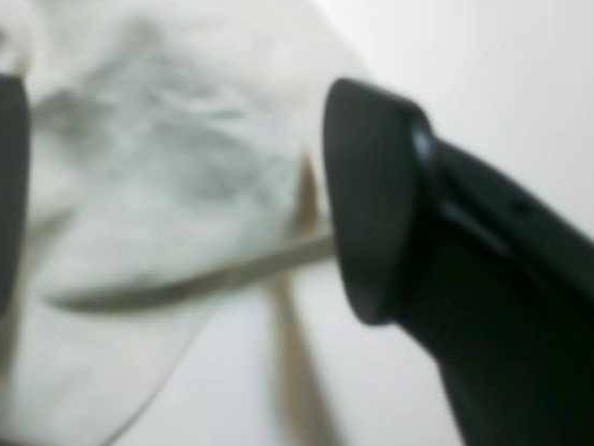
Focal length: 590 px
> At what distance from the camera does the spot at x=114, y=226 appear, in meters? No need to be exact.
Looks like 0.13 m.
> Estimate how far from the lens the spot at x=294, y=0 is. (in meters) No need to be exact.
Roughly 0.15 m.
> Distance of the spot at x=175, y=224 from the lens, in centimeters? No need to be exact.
Depth: 14 cm.
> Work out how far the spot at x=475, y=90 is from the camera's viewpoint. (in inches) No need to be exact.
7 in, roughly.
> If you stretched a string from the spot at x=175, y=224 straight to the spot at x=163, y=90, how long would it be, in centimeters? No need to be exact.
They're about 3 cm apart.
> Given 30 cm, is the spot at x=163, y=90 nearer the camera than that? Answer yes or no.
Yes.
